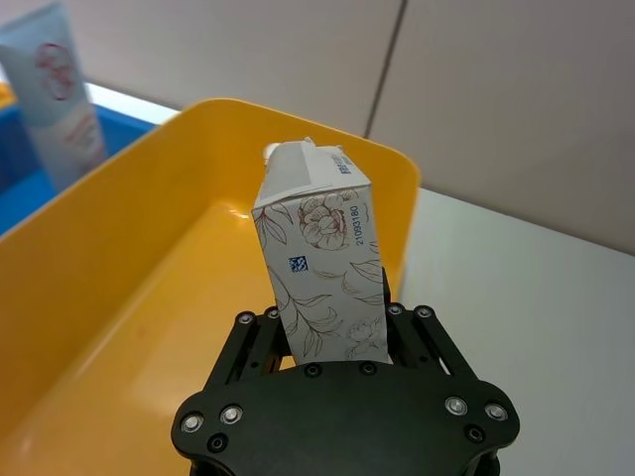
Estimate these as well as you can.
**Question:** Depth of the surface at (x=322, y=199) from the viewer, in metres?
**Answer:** 0.115 metres

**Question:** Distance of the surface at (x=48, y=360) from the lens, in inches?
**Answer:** 8.9 inches

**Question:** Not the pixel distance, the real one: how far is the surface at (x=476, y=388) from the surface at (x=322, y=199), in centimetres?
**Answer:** 7.1 centimetres

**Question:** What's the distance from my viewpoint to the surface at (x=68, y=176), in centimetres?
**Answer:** 29.2 centimetres

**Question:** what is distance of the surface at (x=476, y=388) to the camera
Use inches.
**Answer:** 4.4 inches

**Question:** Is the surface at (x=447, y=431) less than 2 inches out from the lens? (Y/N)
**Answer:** N

